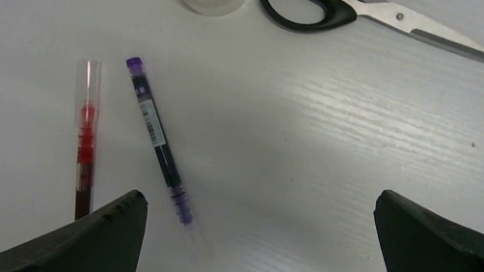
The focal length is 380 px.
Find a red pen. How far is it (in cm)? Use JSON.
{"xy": [88, 74], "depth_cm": 24.5}
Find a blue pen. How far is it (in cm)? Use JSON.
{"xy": [135, 65], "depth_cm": 23.7}
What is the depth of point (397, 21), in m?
0.23
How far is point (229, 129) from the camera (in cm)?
24.3
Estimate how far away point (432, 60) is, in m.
0.23
